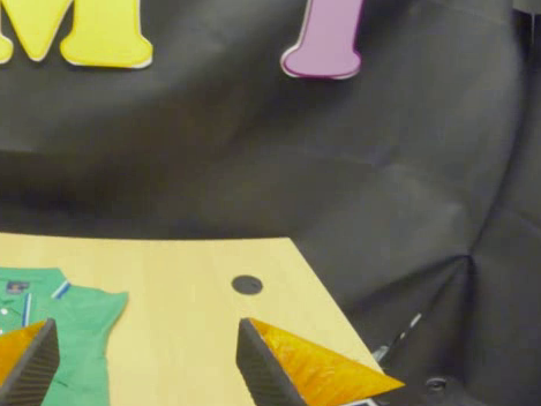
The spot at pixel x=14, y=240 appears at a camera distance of 21.4 inches.
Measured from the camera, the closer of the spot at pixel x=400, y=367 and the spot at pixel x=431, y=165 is the spot at pixel x=431, y=165.
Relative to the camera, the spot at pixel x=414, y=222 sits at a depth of 29.2 inches.
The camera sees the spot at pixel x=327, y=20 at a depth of 20.6 inches.
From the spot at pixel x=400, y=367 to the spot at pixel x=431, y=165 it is 22.5 inches.
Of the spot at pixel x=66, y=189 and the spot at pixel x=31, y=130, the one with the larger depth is the spot at pixel x=66, y=189.
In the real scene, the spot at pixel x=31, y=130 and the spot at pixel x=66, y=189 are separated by 5.5 inches, point to point.
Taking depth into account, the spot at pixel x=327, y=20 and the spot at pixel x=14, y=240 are 27.6 inches apart.
